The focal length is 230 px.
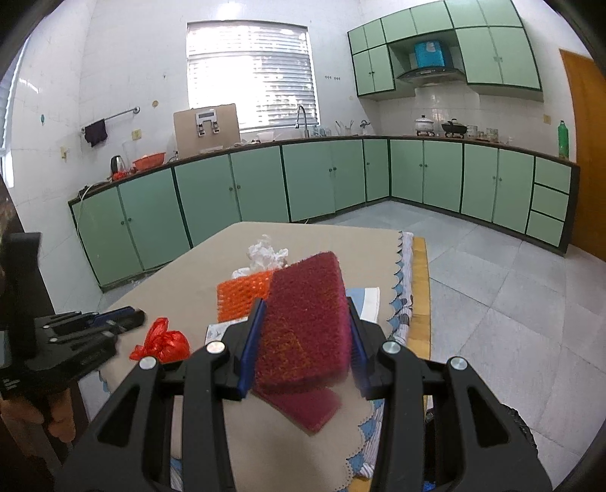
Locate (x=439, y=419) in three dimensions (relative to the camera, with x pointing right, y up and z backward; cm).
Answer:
(4.6, -5.8, -5.2)

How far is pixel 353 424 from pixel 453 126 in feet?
8.25

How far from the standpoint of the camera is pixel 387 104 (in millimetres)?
2607

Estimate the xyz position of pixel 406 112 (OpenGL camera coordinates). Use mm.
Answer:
(1319, 1746, -2430)

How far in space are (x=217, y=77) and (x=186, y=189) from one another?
1251mm

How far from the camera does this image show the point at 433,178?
202.1cm

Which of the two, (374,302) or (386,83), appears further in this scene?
(386,83)

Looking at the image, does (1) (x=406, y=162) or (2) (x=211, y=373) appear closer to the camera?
(2) (x=211, y=373)

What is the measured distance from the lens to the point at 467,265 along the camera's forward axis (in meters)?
1.19

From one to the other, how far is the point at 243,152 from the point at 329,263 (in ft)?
5.68

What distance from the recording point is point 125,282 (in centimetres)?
141.2

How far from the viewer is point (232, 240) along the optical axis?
0.60 m

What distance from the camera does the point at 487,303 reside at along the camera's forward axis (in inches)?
34.24

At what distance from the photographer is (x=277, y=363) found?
0.274 ft

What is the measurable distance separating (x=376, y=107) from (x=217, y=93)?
2131mm

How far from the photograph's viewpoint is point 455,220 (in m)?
1.87

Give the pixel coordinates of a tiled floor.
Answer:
[511, 303]

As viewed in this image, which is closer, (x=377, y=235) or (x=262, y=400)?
(x=262, y=400)
